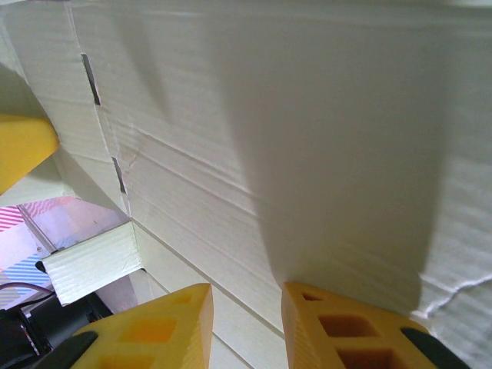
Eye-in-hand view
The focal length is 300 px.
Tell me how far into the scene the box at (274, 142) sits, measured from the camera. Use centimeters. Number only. 7.2
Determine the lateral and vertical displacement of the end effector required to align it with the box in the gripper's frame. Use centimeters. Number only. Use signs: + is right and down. (0.6, -5.0)
